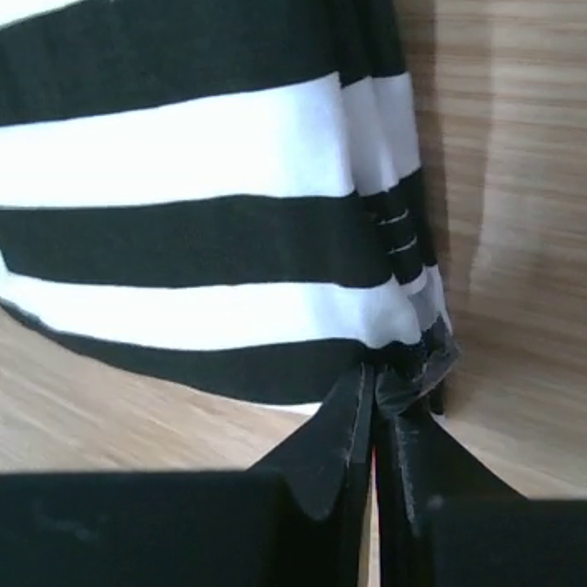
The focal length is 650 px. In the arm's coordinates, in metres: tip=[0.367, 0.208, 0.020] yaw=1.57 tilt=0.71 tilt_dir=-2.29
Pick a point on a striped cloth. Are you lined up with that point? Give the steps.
Striped cloth: pixel (171, 86)
Where the gripper would land if lowered vertically: (393, 366)
Offset right in the image ≈ -0.034 m
Offset up in the image ≈ 0.064 m
Image right, in the arm's axes = (cos(yaw), sin(yaw)) = (cos(1.57), sin(1.57)) = (0.001, 1.000)
Image up, in the arm's axes = (-sin(yaw), cos(yaw)) = (-1.000, 0.001)
Move = offset right × image right + offset up × image up = -0.034 × (0.001, 1.000) + 0.064 × (-1.000, 0.001) = (-0.064, -0.034) m
New position = tip + move = (0.367, 0.208) + (-0.064, -0.034) = (0.303, 0.174) m
Length of the move = √((-0.064)² + (-0.034)²) = 0.072 m
Lined up (within 0.02 m)? 0.072 ≥ 0.02, so no
